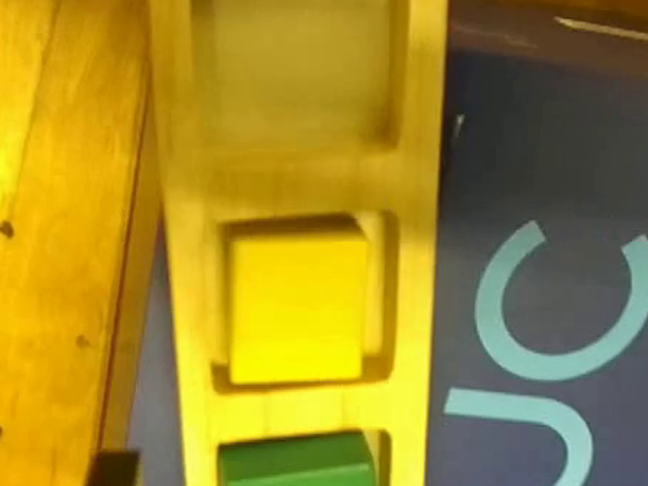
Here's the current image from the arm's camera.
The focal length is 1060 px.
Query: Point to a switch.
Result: I don't see the switch anywhere in the frame.
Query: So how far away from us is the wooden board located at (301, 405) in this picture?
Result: approx. 22.8 cm
